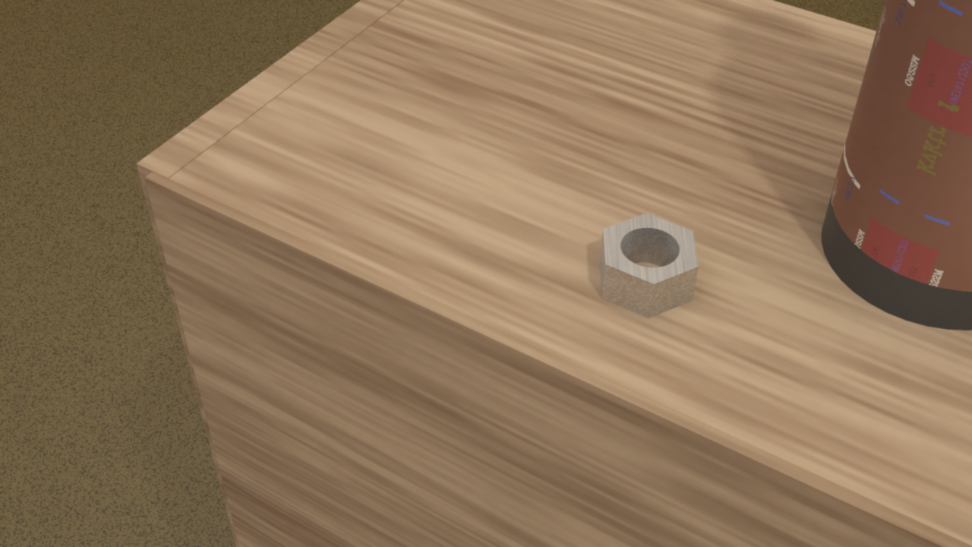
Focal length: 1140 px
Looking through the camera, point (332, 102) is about 39.3 centimeters away.
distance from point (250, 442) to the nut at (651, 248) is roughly 18.9 centimeters
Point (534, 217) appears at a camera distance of 35.0 centimeters.
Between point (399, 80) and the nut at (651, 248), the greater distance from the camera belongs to point (399, 80).
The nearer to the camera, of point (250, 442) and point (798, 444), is point (798, 444).
